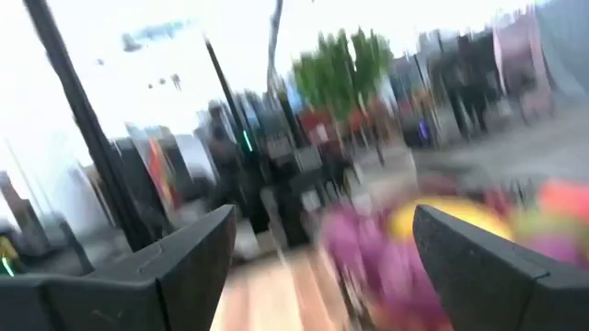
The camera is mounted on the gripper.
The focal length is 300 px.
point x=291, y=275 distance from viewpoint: 25.6 in
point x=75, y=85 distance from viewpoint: 24.3 in
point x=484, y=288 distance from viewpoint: 2.8 in
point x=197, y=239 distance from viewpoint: 3.0 in
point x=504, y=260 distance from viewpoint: 2.5 in
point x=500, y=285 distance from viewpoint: 2.6 in
